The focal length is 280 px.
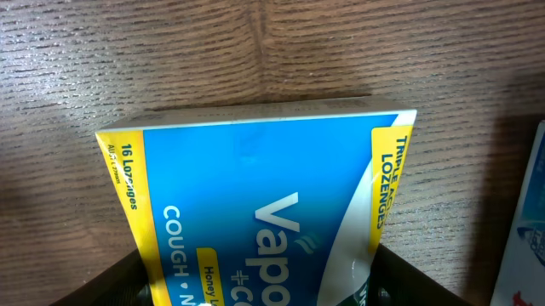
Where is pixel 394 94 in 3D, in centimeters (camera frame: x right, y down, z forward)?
(4.3, -2.0, 9.5)

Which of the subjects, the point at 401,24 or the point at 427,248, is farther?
the point at 427,248

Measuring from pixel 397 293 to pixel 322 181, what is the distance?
3.4 cm

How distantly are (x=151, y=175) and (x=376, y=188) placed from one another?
2.28 inches

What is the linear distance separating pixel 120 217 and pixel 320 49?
0.096 meters

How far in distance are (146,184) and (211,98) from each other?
0.037 m

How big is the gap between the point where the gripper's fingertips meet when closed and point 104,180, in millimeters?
66

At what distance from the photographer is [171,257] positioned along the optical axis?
0.078m

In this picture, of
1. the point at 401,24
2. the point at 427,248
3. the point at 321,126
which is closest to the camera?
the point at 321,126

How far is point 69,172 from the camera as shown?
0.329 feet

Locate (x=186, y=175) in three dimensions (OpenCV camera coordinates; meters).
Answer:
(-0.021, 0.006, 0.070)

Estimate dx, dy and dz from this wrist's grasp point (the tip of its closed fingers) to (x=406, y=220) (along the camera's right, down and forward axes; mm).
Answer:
(55, -7, 16)

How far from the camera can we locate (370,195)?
72 mm

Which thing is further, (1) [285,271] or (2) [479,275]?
(2) [479,275]

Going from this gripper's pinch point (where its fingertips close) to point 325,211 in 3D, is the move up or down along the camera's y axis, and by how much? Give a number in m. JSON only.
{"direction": "up", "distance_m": 0.019}

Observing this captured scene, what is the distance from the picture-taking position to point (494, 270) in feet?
0.397

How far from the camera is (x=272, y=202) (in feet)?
0.237

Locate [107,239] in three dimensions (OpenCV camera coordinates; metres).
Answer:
(-0.065, 0.035, 0.110)

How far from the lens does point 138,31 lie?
86mm

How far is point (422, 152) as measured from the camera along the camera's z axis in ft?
0.334

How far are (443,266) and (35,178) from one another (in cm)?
16.8

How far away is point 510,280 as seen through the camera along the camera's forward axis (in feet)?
0.367

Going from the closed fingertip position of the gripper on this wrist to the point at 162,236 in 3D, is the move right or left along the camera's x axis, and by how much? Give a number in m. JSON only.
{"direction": "left", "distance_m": 0.029}

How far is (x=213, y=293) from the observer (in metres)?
0.081

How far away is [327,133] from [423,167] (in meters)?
0.058

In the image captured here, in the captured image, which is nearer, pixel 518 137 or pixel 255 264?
pixel 255 264

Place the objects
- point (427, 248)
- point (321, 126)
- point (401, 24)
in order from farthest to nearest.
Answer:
point (427, 248) > point (401, 24) > point (321, 126)
